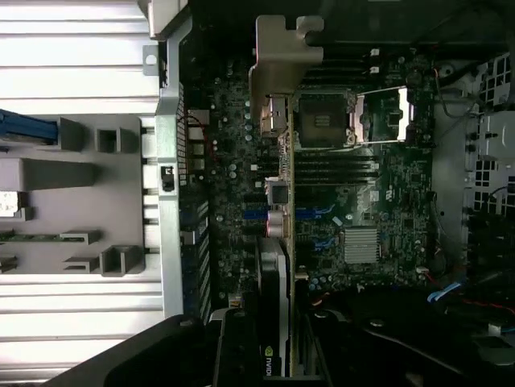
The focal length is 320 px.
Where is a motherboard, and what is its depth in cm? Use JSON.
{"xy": [362, 229], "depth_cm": 40.3}
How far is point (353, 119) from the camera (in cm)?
38.7
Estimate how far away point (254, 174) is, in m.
0.39
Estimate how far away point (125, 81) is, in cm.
40.4
